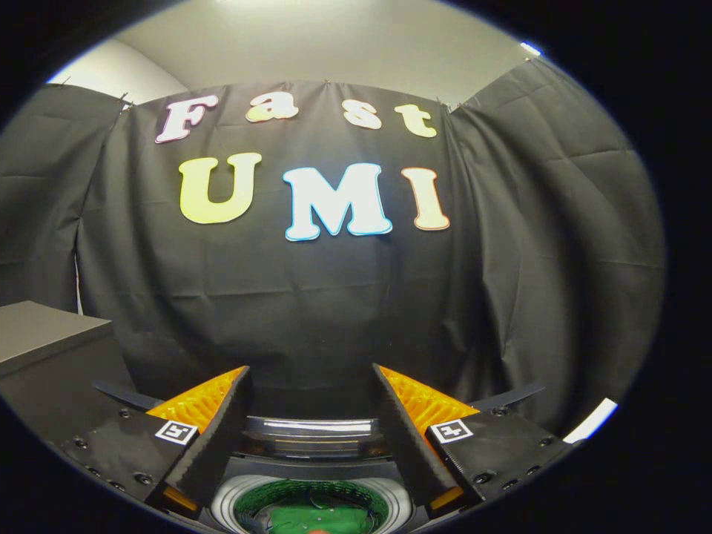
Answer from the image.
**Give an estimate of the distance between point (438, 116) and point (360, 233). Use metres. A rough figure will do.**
0.93

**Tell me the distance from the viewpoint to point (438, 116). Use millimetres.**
987

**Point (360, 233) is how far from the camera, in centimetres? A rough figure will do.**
78

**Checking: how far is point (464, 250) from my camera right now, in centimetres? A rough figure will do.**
88

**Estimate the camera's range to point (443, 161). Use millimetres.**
937

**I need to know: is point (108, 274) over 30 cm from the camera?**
Yes

